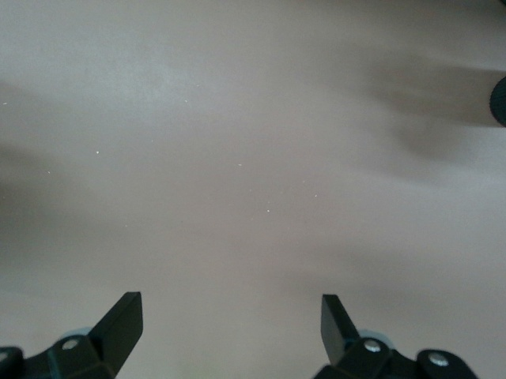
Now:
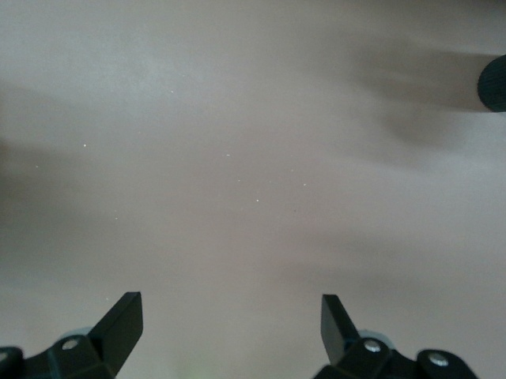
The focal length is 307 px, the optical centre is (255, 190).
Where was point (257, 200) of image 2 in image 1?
[267, 211]
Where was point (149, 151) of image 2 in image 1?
[161, 160]
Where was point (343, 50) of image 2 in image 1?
[356, 64]
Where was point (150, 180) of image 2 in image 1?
[161, 188]
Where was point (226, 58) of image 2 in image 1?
[240, 69]
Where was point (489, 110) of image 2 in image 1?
[501, 126]
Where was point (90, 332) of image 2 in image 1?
on the gripper
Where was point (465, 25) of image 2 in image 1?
[477, 42]
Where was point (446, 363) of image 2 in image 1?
on the gripper
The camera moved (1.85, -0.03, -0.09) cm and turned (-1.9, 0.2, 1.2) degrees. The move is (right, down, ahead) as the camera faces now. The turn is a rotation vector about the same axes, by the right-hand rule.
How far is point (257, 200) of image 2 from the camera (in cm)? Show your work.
In image 1: (267, 211)
Lens distortion: small
With the camera's turn undone = (267, 211) rotated by (1.9, -0.2, -1.2) degrees = (266, 201)
Shift in x = 266 - 257 = 9 px, too small to triangulate
Depth: about 57.4 cm
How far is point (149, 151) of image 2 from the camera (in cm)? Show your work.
In image 1: (161, 160)
Lens distortion: small
With the camera's turn undone = (161, 160) rotated by (1.9, -0.2, -1.2) degrees = (159, 152)
Shift in x = 159 - 149 = 10 px
Pixels from centre = 159 - 255 = -96 px
Depth = (focal length * move right - pixels from centre * move ahead) / shift = (307 * 1.85 - (-96) * (-0.09)) / 10 = (567.95 - 8.64) / 10 = 559.31 / 10 = 55.9 cm
